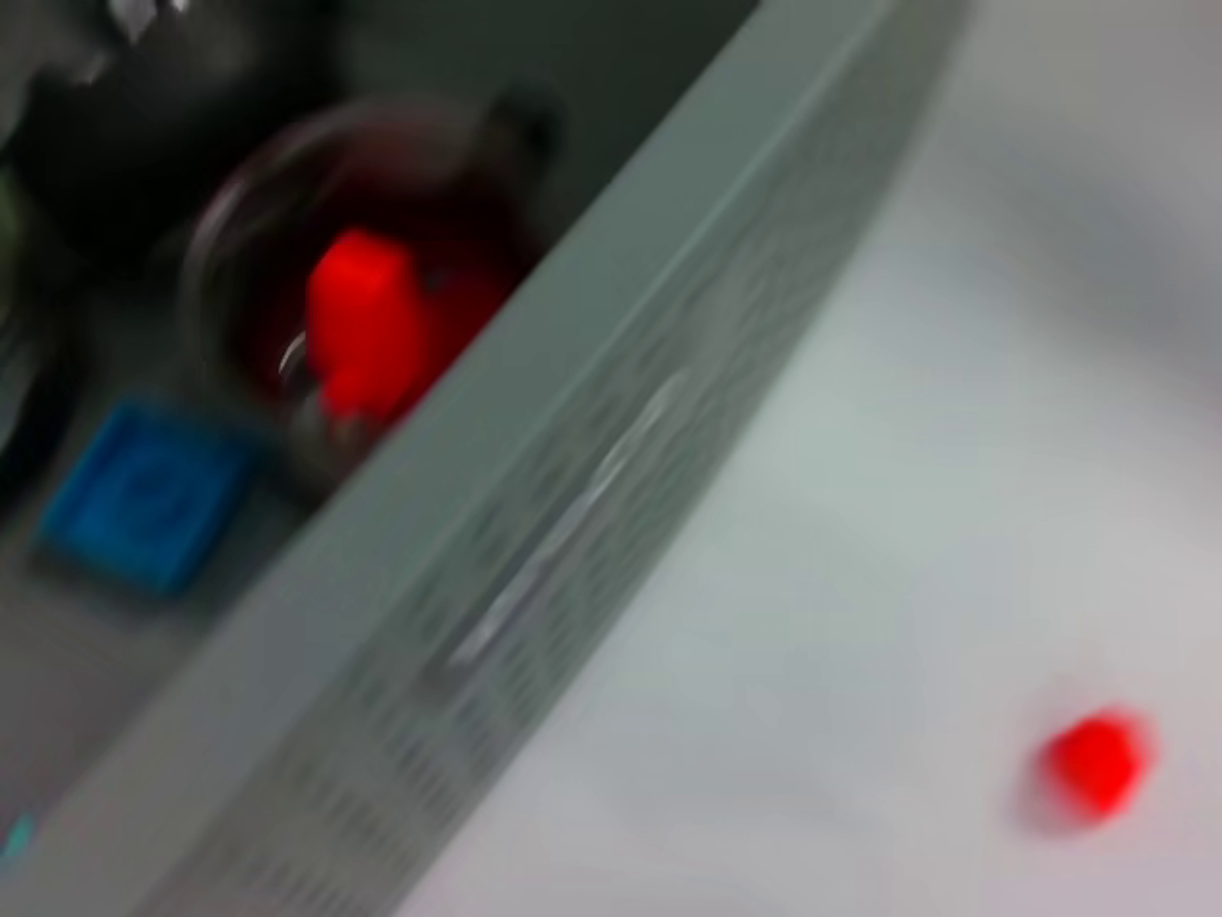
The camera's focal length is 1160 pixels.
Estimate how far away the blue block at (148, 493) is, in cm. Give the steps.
Actual span ≈ 3.8 cm
Edge pixels: (114, 573), (181, 419)
Apparent span = sqrt((181 - 114)^2 + (573 - 419)^2) = 168 px
Distance = focal length * actual span / apparent span = 1160 * 3.8 / 168 = 26.2 cm
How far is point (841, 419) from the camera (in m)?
0.283
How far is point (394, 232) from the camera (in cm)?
27.5
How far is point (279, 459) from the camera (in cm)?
26.9
